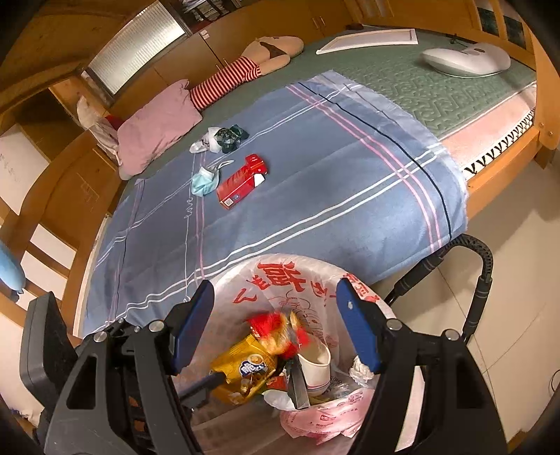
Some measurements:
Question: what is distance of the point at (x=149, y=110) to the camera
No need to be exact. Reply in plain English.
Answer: The point at (x=149, y=110) appears at a camera distance of 92 centimetres.

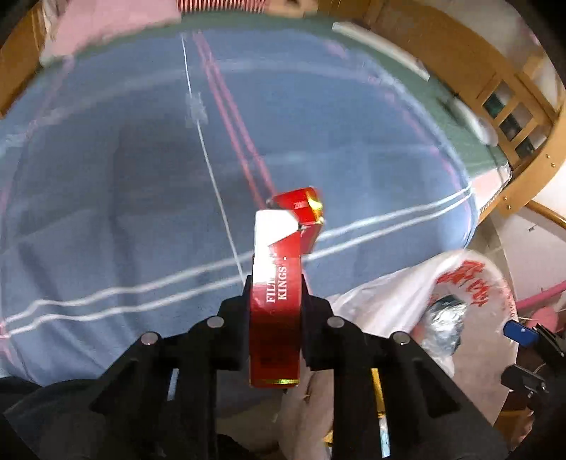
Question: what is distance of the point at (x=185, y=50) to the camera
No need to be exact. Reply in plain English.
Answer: The point at (x=185, y=50) appears at a camera distance of 27 centimetres.

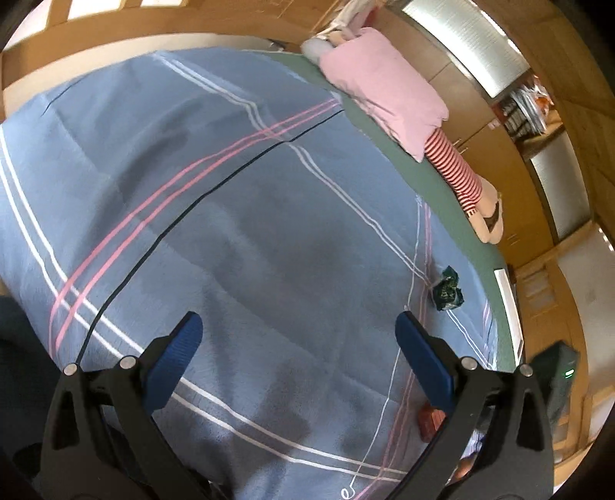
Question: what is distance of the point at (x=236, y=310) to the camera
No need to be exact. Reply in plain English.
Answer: The point at (x=236, y=310) appears at a camera distance of 18 centimetres.

